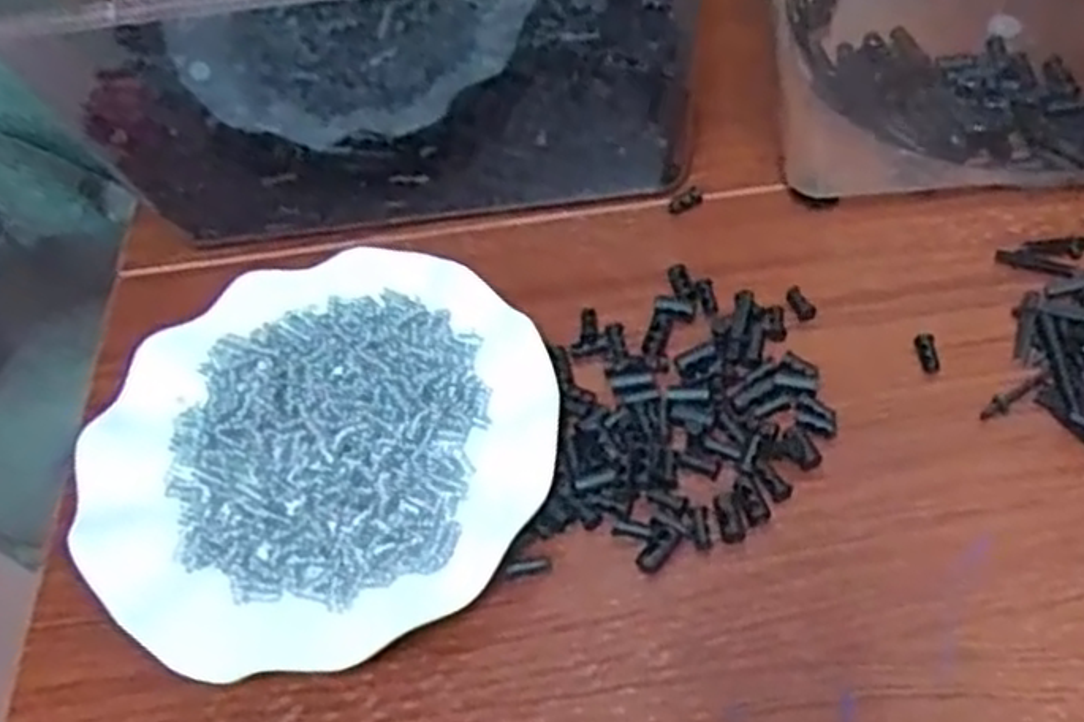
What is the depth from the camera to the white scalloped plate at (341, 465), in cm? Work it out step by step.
Opposite edges: (74, 465), (556, 465)
Physical size parallel to the image plane ≈ 19.5 cm
Apparent size = 556 - 74 = 482 px
Focal length ≈ 1040 px
Depth = focal length · physical size / apparent size = 1040 · 19.5 / 482 = 42.1 cm
